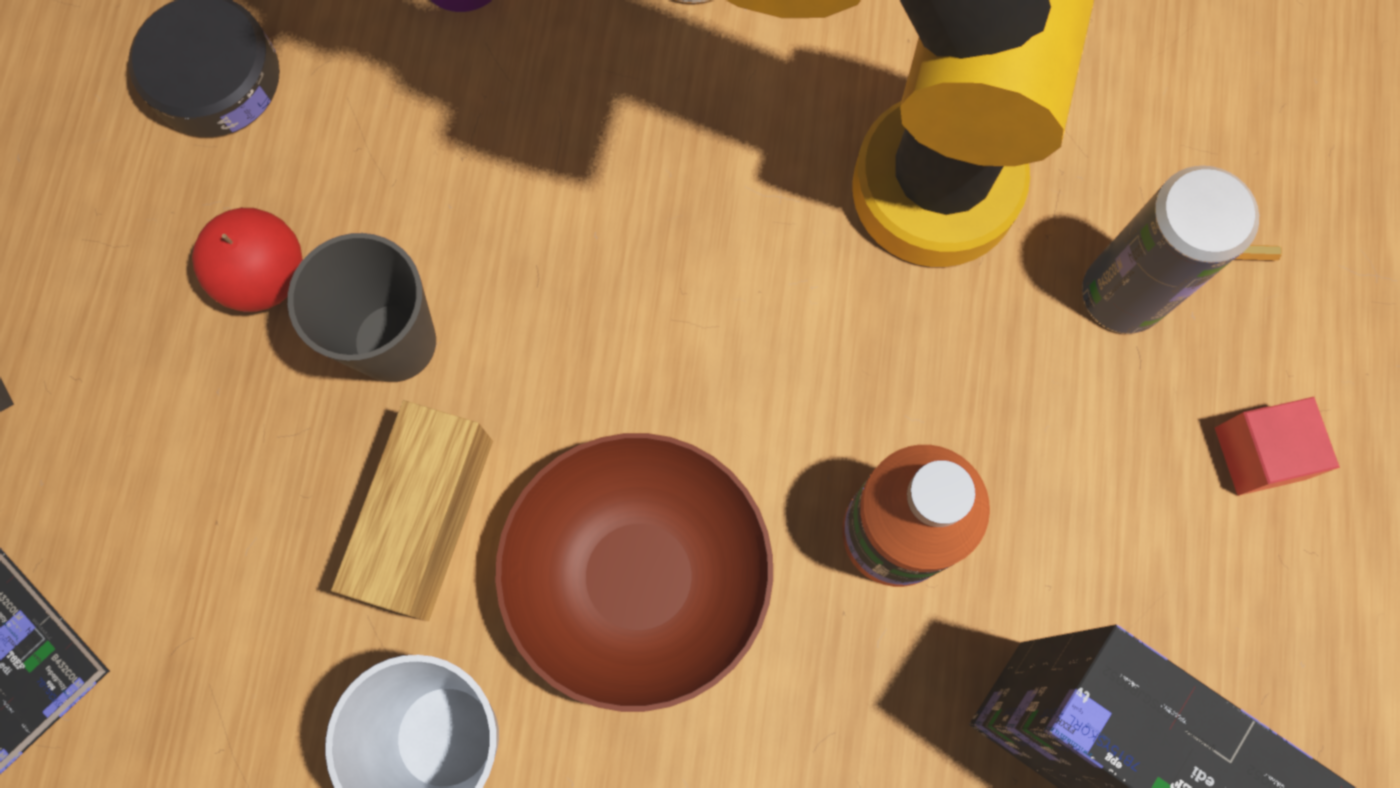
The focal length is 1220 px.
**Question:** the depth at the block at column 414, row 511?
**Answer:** 67.1 centimetres

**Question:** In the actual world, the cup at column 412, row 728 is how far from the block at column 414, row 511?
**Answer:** 12.5 centimetres

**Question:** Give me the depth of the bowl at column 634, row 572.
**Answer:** 71.0 centimetres

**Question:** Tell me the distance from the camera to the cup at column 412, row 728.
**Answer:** 68.9 centimetres

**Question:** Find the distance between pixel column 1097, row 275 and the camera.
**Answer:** 72.2 centimetres

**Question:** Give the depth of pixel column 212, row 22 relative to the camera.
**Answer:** 76.2 centimetres

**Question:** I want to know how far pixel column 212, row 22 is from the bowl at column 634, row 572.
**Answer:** 43.1 centimetres

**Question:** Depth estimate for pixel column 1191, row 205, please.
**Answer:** 62.6 centimetres

